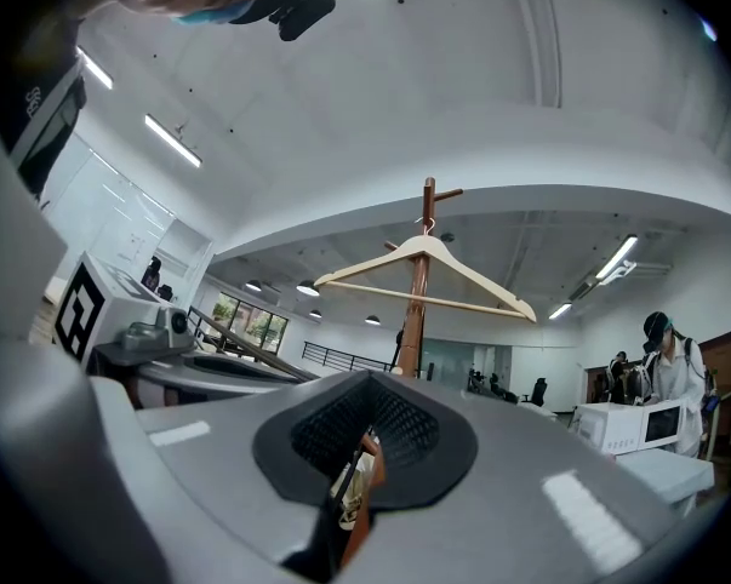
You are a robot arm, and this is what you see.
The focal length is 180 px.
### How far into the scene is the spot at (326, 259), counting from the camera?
15.1 ft

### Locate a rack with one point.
(417, 328)

